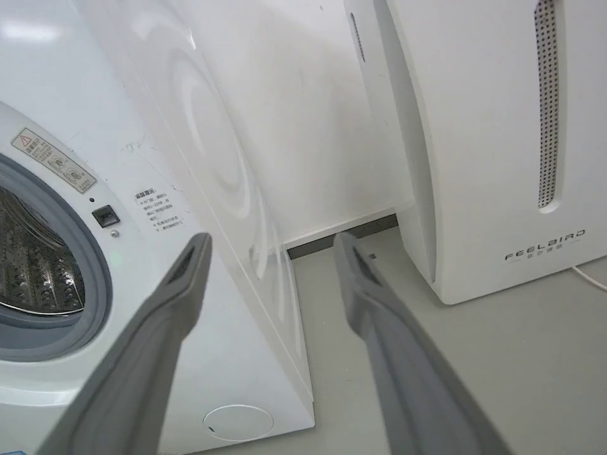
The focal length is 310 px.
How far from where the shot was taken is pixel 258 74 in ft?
2.371

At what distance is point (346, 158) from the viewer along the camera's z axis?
0.838 metres

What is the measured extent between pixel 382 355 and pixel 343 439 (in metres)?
0.548

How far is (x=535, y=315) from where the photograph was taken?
598mm

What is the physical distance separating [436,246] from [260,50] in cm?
56.5

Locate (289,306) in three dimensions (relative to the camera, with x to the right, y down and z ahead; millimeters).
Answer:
(-31, 167, 656)

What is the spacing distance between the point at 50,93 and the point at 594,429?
0.742 m

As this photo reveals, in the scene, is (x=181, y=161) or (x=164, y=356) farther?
(x=181, y=161)

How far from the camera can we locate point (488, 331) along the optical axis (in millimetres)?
601

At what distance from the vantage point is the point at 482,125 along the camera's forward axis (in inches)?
17.75

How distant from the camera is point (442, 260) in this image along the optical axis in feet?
1.933

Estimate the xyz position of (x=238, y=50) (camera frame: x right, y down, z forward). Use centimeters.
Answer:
(-14.9, -40.6, 69.4)

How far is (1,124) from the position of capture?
0.258 meters

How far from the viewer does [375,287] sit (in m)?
0.089

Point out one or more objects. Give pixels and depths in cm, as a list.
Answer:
- white FEELBIRD appliance (528, 158): 48.6 cm

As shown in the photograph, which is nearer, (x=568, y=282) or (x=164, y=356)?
(x=164, y=356)

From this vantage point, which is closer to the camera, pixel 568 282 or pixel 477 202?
pixel 477 202

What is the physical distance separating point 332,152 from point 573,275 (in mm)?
559
